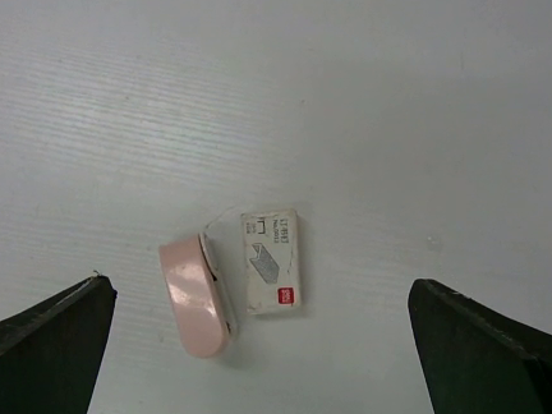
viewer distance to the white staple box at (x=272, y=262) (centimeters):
26.9
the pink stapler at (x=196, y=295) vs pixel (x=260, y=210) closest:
pink stapler at (x=196, y=295)
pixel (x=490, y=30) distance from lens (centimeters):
29.7
